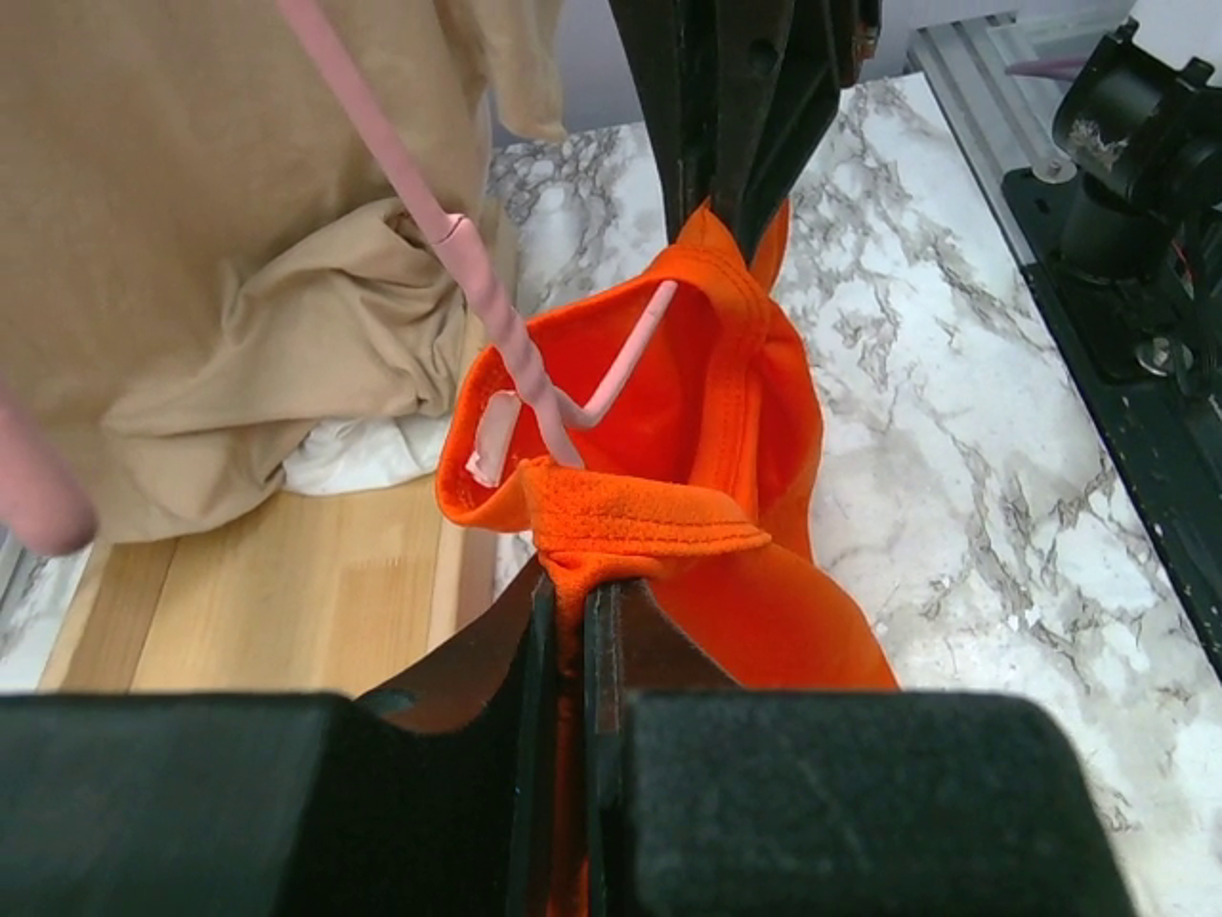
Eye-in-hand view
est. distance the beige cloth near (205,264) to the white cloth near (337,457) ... 15 centimeters
